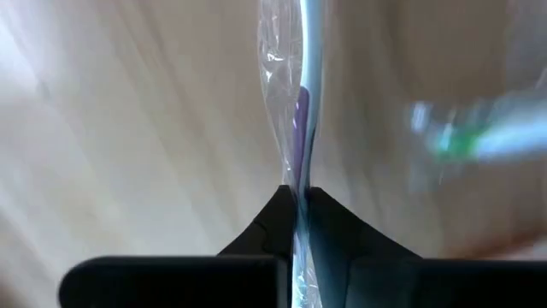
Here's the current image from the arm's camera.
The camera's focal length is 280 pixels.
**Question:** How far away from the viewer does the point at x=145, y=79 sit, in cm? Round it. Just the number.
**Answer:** 12

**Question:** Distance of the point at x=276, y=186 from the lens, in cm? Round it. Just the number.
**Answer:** 13

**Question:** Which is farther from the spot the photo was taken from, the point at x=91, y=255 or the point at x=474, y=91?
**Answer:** point at x=91, y=255

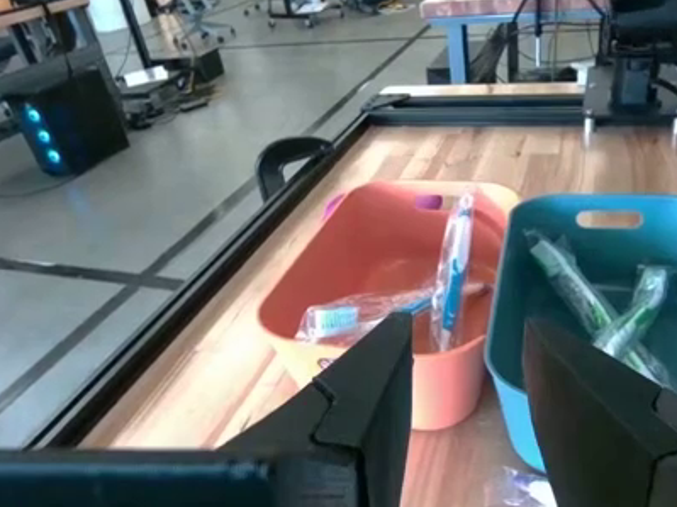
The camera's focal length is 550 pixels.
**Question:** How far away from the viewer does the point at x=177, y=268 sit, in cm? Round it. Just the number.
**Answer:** 252

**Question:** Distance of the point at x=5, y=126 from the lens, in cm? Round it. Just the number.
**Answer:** 405

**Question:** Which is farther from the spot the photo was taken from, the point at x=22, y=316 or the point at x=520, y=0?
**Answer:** point at x=22, y=316

